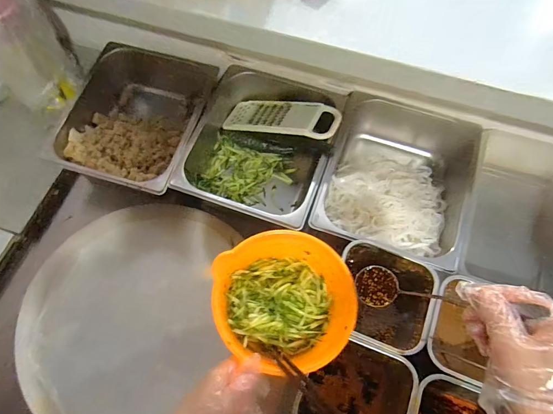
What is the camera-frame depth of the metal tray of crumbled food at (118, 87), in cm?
71.9
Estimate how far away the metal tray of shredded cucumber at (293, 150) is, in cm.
69.2
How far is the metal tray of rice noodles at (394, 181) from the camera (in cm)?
66.1
